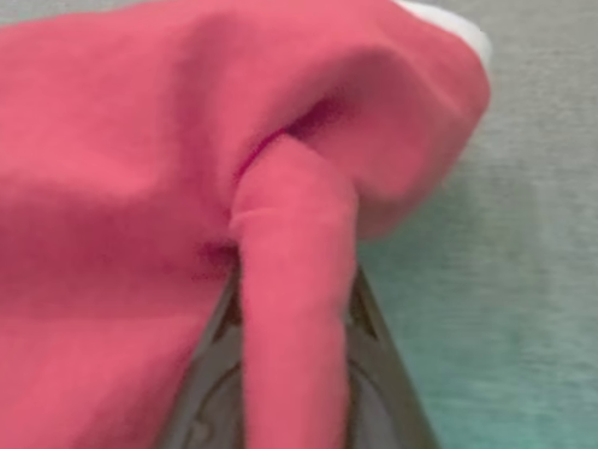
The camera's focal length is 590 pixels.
Operator: Give the 3D distance separating the spot at pixel (593, 36) and the spot at pixel (341, 178).
Robot: 0.125 m
Operator: Where along the depth axis is the spot at pixel (349, 220), counting from the camera?
Robot: 0.086 m
Operator: So is the spot at pixel (521, 279) further from the camera than 0.06 m, would you say? True or false?
Robot: true
Operator: Of the spot at pixel (593, 36) and the spot at pixel (323, 205), which sits deeper in the scene?
Robot: the spot at pixel (593, 36)
Operator: Check whether the distance from the camera to the spot at pixel (341, 178) is below 0.052 m. True or false?
Robot: false
Operator: Estimate how far from the lens the spot at pixel (278, 170) is.
Robot: 0.088 m
